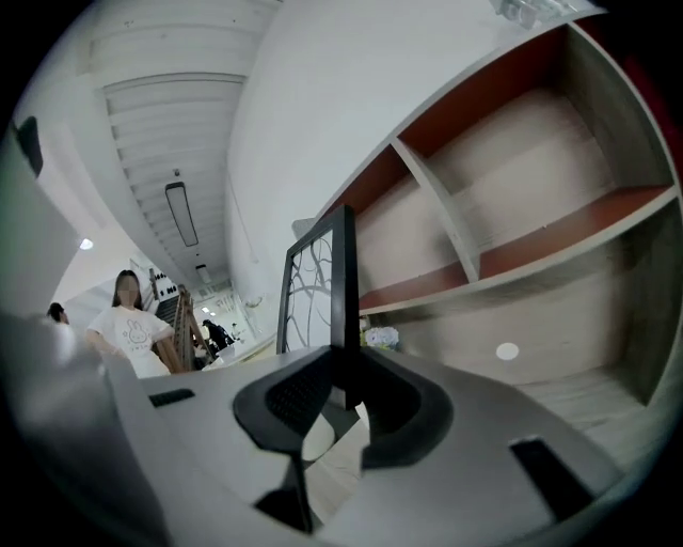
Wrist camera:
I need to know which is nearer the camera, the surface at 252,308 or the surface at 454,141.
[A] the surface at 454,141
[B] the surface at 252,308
A
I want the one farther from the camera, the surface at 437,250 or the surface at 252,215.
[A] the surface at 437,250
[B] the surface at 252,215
B
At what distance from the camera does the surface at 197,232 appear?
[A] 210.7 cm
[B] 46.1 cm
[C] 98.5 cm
A
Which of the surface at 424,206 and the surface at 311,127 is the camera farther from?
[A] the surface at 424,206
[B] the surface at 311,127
B
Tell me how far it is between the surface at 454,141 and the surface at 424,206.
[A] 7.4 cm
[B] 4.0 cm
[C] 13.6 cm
C
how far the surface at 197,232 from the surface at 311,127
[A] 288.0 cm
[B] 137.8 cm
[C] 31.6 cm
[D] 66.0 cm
A
